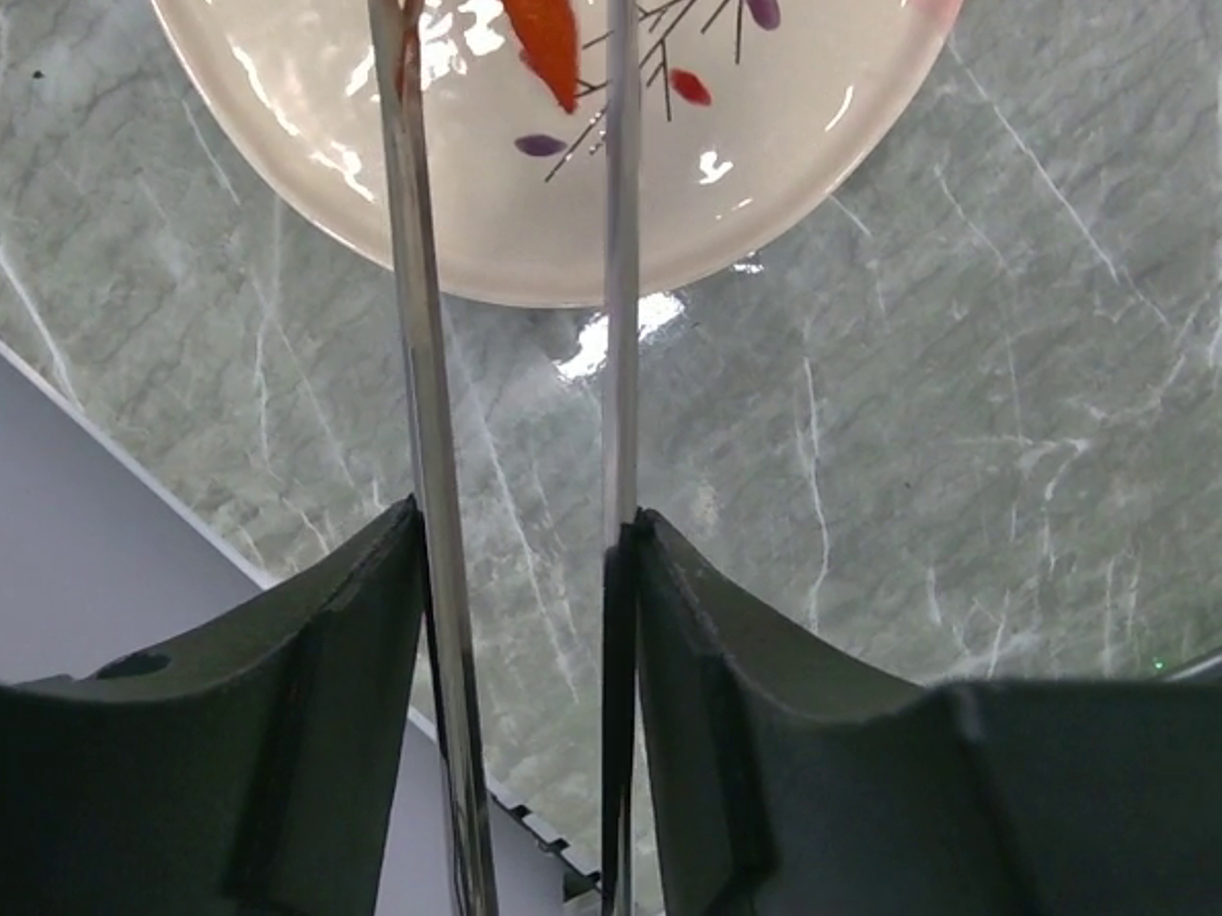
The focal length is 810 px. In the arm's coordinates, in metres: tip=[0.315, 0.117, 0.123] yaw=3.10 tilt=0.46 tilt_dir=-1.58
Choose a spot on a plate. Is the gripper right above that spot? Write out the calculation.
Plate: at (791, 42)
Spot straight below the gripper: (554, 335)
Error right in the picture ≈ 0.063 m
Error up in the picture ≈ 0.085 m
Picture right, in the arm's axes = (cos(yaw), sin(yaw)) = (cos(3.10), sin(3.10)) = (-0.999, 0.042)
Picture up, in the arm's axes = (-sin(yaw), cos(yaw)) = (-0.042, -0.999)
Move = error right · picture right + error up · picture up = 0.063 · (-0.999, 0.042) + 0.085 · (-0.042, -0.999) = (-0.067, -0.082) m
New position = tip + move = (0.315, 0.117) + (-0.067, -0.082) = (0.248, 0.035) m
Distance to move = √((-0.067)² + (-0.082)²) = 0.106 m
Lined up (within 0.02 m)? 0.106 ≥ 0.02, so no
